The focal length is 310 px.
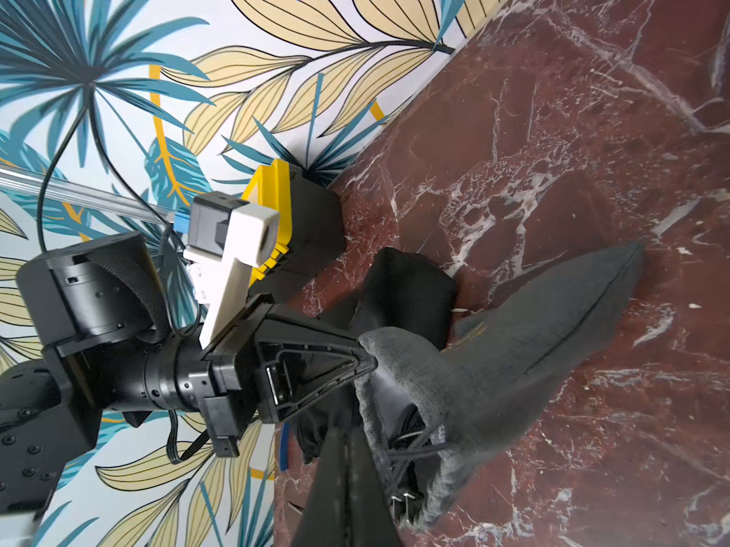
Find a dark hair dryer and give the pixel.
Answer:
(391,393)

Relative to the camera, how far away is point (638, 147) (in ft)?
0.954

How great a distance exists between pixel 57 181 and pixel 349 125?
65.6 centimetres

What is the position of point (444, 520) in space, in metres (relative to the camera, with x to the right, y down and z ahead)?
(0.091, 0.270, 0.372)

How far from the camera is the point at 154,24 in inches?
16.61

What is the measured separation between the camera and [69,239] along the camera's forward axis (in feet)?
2.086

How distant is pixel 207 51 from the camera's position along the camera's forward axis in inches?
18.18

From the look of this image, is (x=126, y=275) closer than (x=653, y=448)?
Yes

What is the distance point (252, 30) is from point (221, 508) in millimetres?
868

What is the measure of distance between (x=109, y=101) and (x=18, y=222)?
342mm

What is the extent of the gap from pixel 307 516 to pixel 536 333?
0.678 feet

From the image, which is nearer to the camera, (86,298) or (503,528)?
(86,298)

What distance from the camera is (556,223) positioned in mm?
331

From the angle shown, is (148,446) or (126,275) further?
(148,446)

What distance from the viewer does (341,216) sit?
647 millimetres

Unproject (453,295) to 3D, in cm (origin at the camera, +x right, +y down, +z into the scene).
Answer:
(11.0, 2.5, 39.6)

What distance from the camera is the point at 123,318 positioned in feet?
0.628

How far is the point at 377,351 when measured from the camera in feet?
0.665
